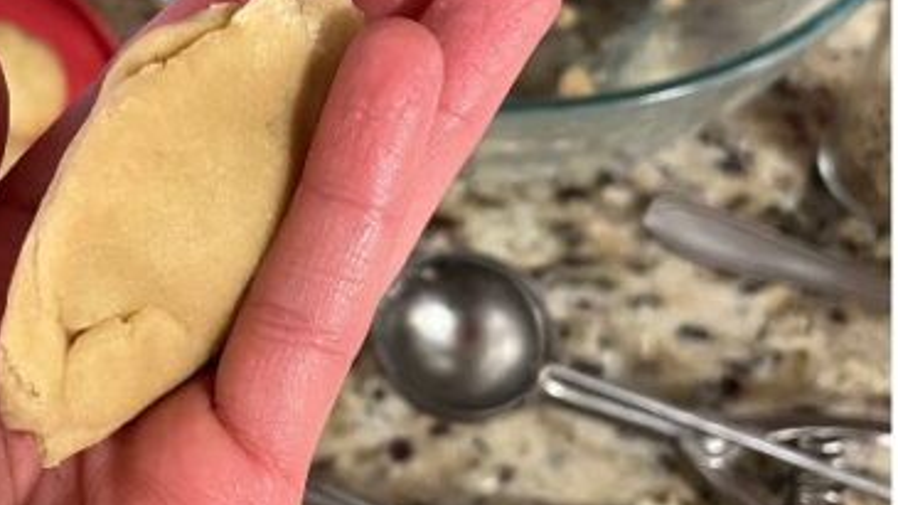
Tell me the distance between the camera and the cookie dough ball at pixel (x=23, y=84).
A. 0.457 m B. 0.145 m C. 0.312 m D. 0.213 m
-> A
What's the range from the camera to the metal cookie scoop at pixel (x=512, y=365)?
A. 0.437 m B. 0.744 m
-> A
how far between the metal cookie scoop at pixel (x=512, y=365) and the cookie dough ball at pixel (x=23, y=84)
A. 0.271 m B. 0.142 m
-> B
